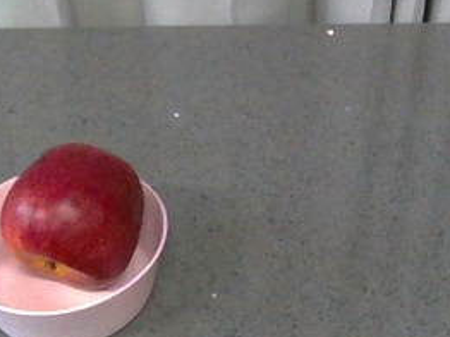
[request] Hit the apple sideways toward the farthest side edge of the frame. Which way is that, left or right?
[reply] Right
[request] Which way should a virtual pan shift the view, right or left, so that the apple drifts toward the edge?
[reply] Right
